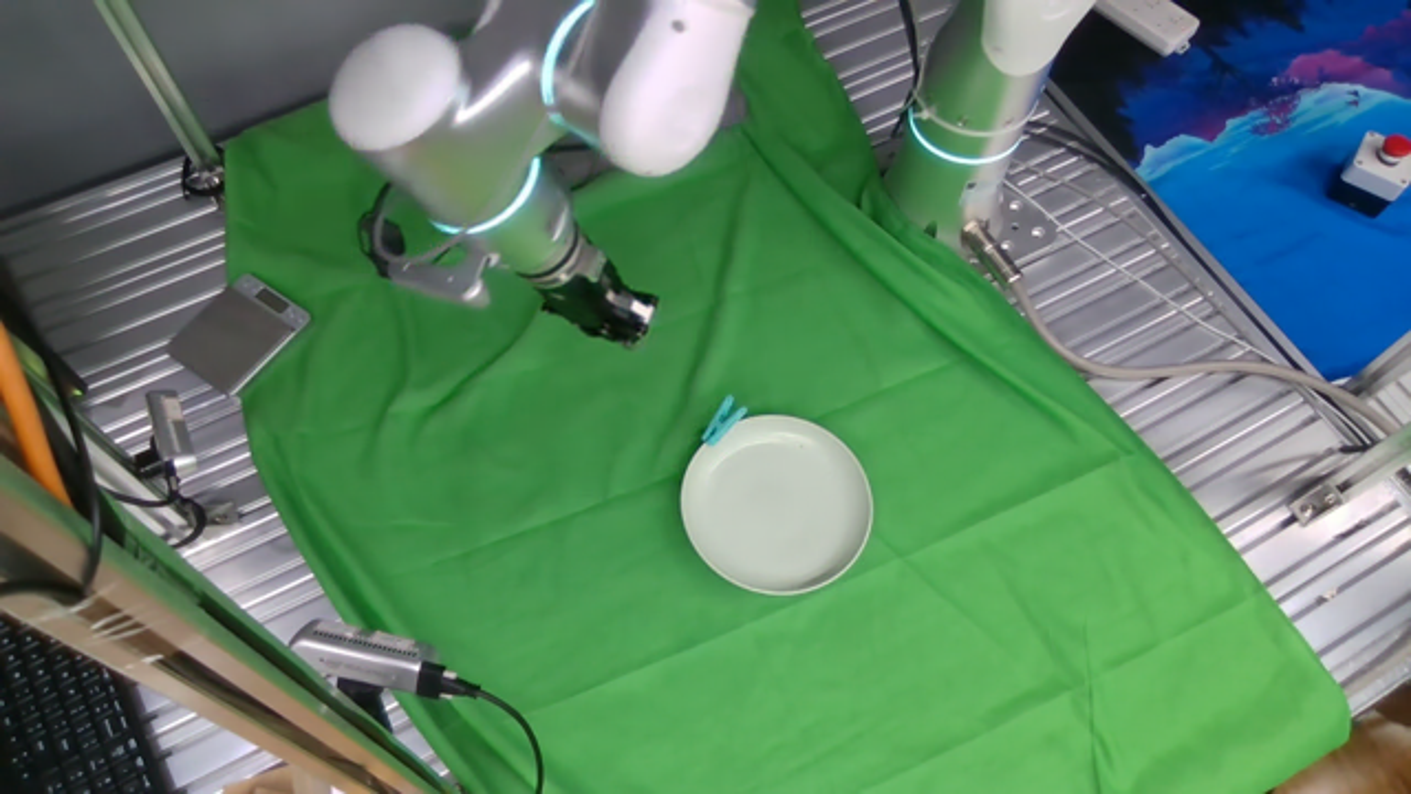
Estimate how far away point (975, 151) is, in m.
1.067
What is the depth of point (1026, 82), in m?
0.991
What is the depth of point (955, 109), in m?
1.026
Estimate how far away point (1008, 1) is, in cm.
88.1
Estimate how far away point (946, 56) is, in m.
0.995
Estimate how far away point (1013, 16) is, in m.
0.896
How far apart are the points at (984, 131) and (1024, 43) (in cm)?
12.0
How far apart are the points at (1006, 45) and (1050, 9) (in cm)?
4.7
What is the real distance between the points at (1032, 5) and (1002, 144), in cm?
19.7
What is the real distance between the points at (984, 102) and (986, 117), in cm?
2.2
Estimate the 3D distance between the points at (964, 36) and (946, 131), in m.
0.115
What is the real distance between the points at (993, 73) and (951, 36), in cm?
5.5
